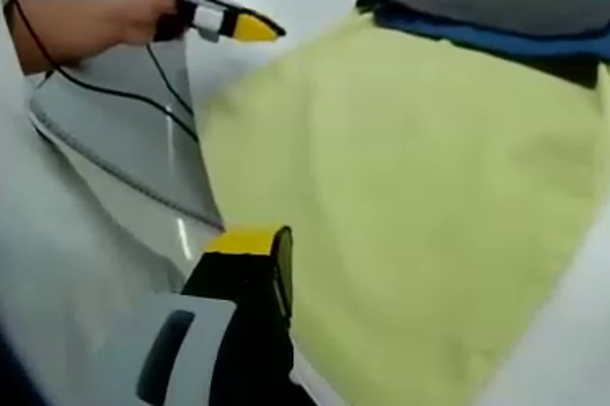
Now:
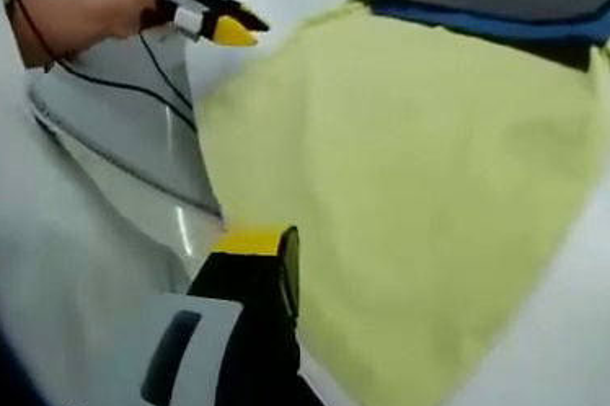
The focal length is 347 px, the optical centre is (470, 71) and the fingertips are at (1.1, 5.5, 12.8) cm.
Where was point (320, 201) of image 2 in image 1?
[325, 212]
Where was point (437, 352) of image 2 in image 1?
[444, 368]
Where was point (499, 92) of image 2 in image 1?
[506, 108]
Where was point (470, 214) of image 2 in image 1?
[477, 230]
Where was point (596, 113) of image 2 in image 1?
[603, 130]
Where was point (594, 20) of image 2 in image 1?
[602, 36]
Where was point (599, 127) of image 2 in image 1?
[606, 145]
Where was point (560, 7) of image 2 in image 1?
[566, 22]
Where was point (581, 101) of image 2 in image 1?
[588, 119]
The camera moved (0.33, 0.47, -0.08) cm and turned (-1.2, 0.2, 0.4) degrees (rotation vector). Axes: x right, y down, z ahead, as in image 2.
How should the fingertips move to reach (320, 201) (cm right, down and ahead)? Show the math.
Same point in image 1: (325, 212)
Lens distortion: too large to triangulate
Depth ≈ 16.7 cm
Right of the camera ≈ -8.2 cm
Down from the camera ≈ 7.0 cm
From the fingertips = (right, down, depth) − fingertips = (-8.2, 7.0, 16.7) − (1.1, 5.5, 12.8) = (-9.3, 1.5, 3.9) cm
Between the fingers? no
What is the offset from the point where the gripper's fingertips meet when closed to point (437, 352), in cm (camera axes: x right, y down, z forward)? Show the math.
Same point in image 1: (444, 368)
Lens distortion: too large to triangulate
Depth ≈ 9.9 cm
Right of the camera ≈ -1.2 cm
Down from the camera ≈ 10.5 cm
From the fingertips = (right, down, depth) − fingertips = (-1.2, 10.5, 9.9) − (1.1, 5.5, 12.8) = (-2.3, 5.0, -2.9) cm
Between the fingers? no
